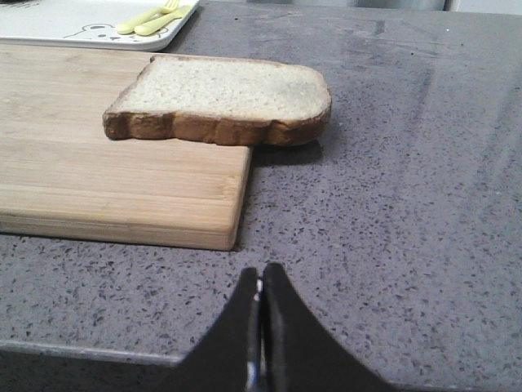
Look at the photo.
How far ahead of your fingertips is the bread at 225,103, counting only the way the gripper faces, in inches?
6.4 inches.
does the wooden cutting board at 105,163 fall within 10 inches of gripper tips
Yep.
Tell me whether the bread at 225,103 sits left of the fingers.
Yep.
